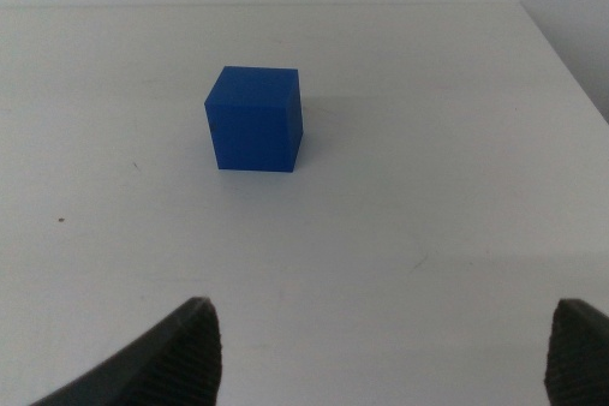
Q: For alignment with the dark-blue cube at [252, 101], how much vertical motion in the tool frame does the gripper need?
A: 0.8 cm up
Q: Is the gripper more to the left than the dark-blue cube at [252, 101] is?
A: nope
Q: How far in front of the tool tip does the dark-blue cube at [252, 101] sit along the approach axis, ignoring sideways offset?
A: roughly 23.6 cm
